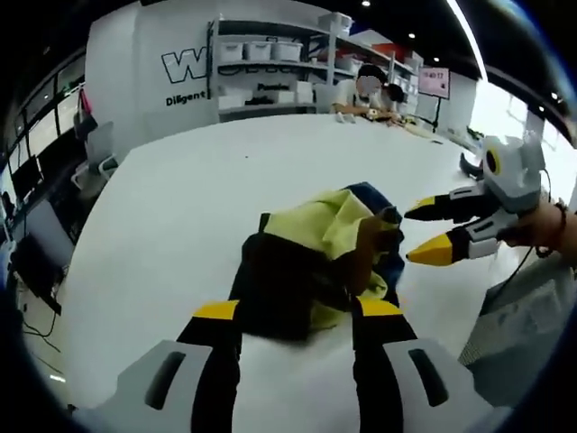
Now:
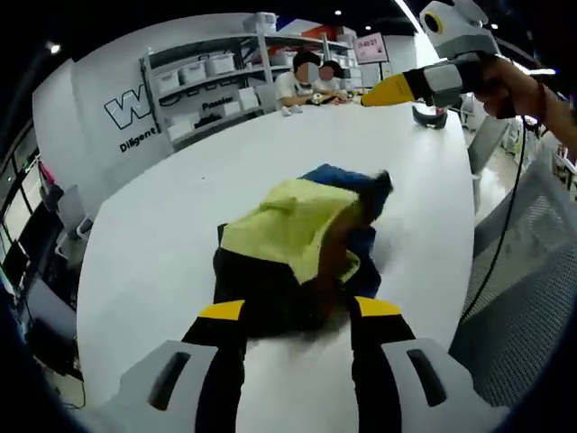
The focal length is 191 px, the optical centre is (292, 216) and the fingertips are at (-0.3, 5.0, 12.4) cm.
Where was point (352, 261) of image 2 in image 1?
[378, 285]
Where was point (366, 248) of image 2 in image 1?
[393, 278]
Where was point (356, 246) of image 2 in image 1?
[383, 272]
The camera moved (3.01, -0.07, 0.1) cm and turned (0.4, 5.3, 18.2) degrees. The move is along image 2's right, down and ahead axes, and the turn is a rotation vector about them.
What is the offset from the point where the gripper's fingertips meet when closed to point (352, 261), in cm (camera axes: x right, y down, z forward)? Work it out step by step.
Match in image 1: (378, 285)
Lens distortion: too large to triangulate
Depth ≈ 19.0 cm
Right of the camera ≈ 6.3 cm
Down from the camera ≈ 4.7 cm
Offset = (right, down, depth) - fingertips = (6.3, 4.7, 19.0) - (-0.3, 5.0, 12.4) = (6.6, -0.3, 6.6) cm
Between the fingers? no
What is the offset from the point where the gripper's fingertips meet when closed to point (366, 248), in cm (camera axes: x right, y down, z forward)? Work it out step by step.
Match in image 1: (393, 278)
Lens distortion: too large to triangulate
Depth ≈ 20.5 cm
Right of the camera ≈ 8.4 cm
Down from the camera ≈ 3.7 cm
Offset = (right, down, depth) - fingertips = (8.4, 3.7, 20.5) - (-0.3, 5.0, 12.4) = (8.7, -1.3, 8.1) cm
Between the fingers? no
